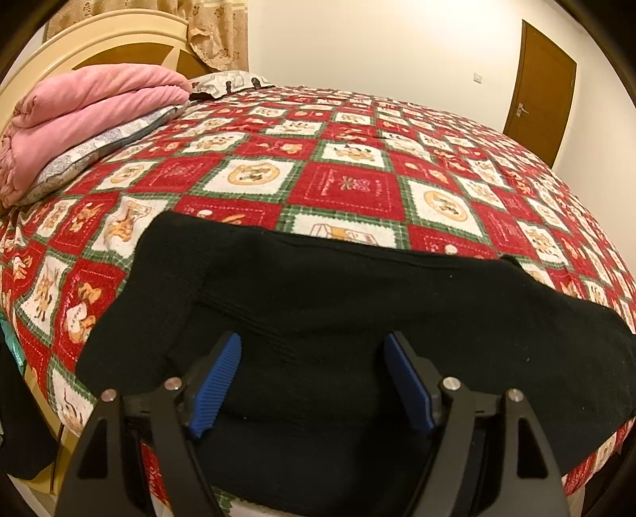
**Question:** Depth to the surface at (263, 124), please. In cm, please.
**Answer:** It's about 38.4 cm away.

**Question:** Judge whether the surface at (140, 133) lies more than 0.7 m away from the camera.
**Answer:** no

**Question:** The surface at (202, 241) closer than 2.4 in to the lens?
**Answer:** no

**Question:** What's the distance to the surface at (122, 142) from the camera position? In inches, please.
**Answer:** About 13.6 in.

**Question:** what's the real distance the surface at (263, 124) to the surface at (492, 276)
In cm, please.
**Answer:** Looks like 42.8 cm.

